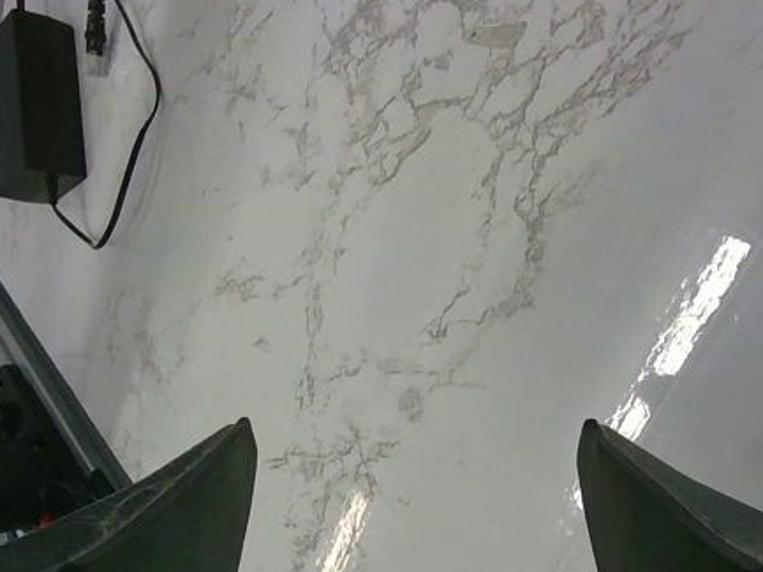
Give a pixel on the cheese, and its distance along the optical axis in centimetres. not visible
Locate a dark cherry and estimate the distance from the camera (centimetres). not found
